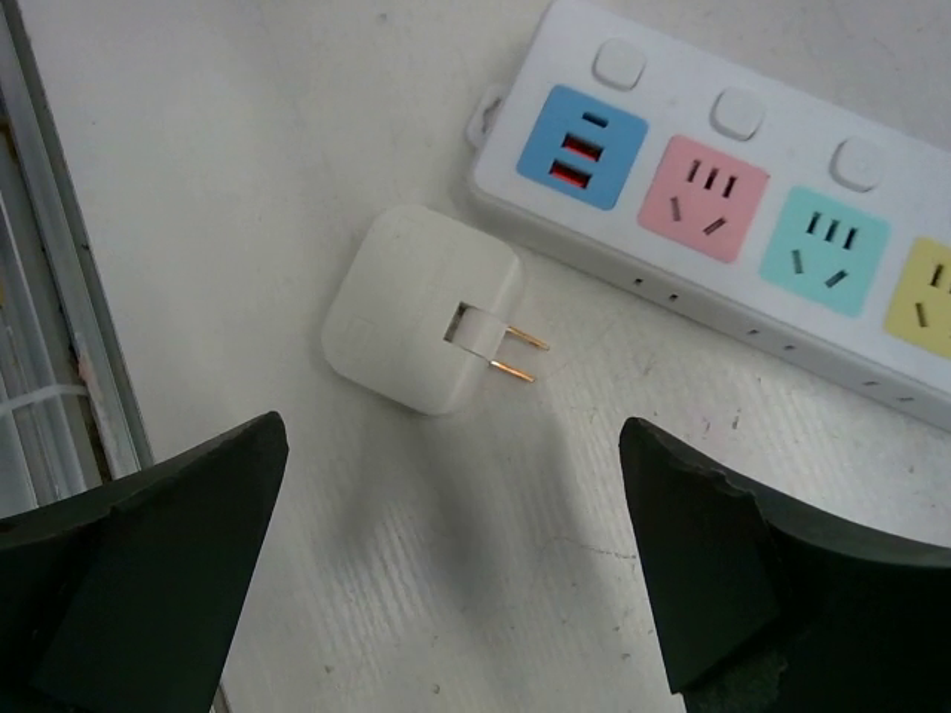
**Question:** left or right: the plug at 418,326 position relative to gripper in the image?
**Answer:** left

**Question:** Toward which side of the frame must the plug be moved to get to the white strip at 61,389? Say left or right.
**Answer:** left

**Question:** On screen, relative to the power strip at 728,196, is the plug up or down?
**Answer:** down

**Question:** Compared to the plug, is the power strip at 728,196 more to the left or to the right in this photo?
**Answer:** right

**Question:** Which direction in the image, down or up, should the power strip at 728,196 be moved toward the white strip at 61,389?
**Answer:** down

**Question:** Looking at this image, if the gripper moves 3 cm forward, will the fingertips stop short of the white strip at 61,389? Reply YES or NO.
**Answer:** YES

